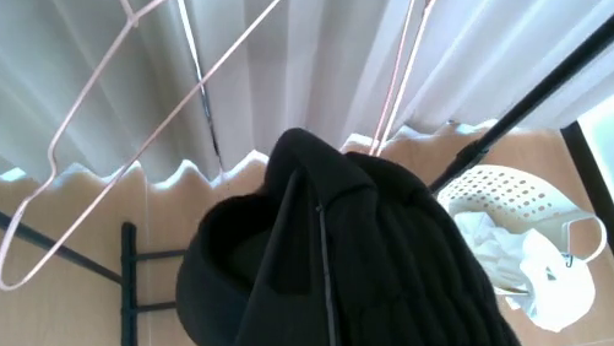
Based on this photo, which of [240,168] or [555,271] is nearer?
[555,271]

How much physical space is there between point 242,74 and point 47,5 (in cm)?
43.0

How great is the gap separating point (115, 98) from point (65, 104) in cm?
12.3

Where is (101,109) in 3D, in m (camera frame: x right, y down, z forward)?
(-0.532, -0.163, 1.038)

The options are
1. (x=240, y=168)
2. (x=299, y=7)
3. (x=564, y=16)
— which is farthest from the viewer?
(x=240, y=168)

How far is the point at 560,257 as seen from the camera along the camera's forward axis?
3.534 feet

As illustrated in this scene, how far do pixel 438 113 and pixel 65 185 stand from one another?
132.1 centimetres

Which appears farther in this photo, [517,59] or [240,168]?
[240,168]

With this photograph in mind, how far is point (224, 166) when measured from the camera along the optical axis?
1398mm

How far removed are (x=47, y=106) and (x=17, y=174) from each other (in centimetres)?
53.0

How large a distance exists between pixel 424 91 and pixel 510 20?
12.71 inches

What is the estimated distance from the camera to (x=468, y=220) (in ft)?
4.661

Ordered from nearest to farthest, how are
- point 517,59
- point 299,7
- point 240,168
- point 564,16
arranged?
point 299,7 → point 564,16 → point 517,59 → point 240,168

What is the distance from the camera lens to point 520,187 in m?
1.274

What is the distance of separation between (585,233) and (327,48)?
92.4 cm

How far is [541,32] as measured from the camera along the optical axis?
3.526ft

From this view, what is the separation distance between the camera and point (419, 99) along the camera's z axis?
132.8 cm

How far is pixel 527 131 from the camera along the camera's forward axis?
1.689 meters

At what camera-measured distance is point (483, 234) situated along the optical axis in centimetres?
135.3

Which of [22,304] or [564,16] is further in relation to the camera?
[22,304]

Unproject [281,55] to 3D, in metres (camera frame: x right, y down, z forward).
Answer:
(-0.060, -0.273, 0.949)

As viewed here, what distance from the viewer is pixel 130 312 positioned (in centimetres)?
119.9

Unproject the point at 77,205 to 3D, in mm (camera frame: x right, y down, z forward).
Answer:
(-772, 110, 1337)
